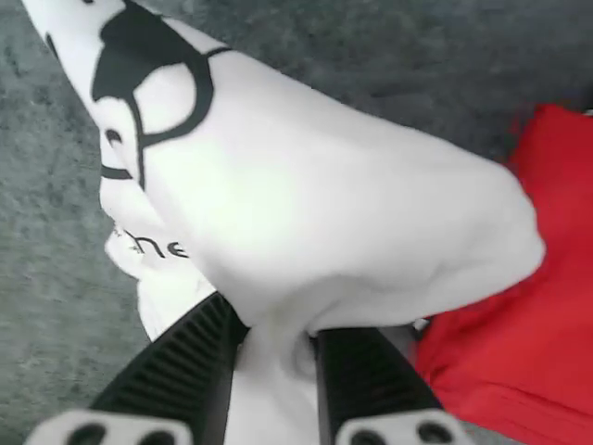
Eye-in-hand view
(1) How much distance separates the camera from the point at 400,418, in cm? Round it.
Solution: 8
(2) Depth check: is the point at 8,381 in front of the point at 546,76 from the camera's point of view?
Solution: Nope.
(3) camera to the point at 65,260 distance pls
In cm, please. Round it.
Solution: 23
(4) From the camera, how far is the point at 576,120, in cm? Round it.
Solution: 18
